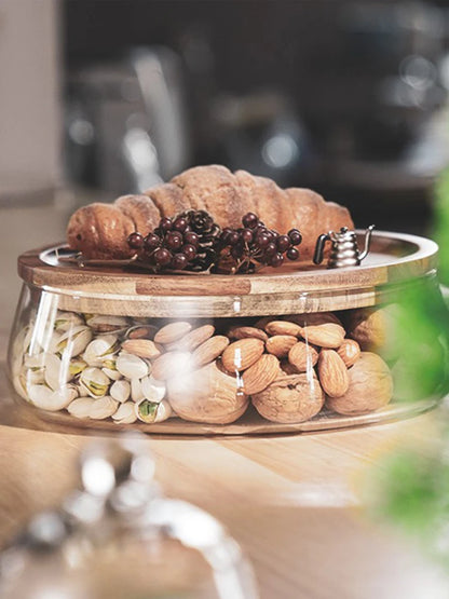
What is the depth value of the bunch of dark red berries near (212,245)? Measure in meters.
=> approx. 0.709 meters
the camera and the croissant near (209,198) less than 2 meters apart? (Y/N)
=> Y
